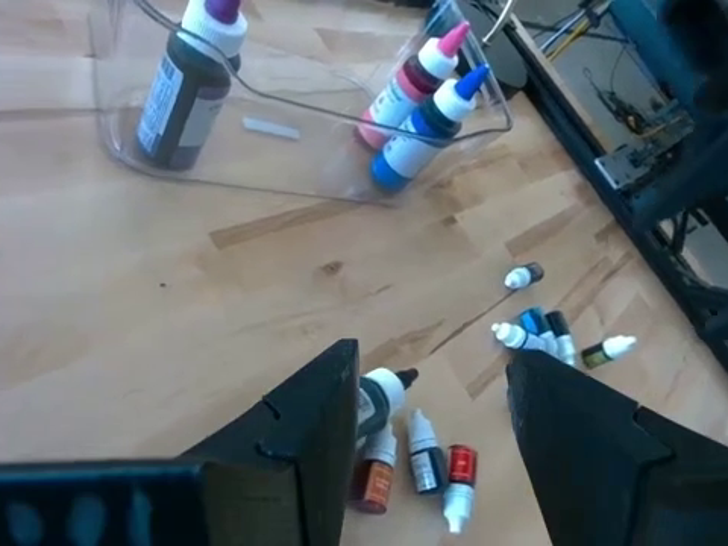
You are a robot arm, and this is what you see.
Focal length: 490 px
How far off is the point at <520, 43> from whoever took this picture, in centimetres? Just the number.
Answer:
76.1
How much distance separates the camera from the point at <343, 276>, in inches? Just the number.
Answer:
13.8
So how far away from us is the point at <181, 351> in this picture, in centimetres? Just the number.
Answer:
26.2
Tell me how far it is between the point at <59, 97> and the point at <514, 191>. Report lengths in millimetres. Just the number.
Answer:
443
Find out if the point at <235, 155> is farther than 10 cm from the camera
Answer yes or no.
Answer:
yes
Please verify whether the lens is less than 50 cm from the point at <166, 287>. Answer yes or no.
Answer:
yes
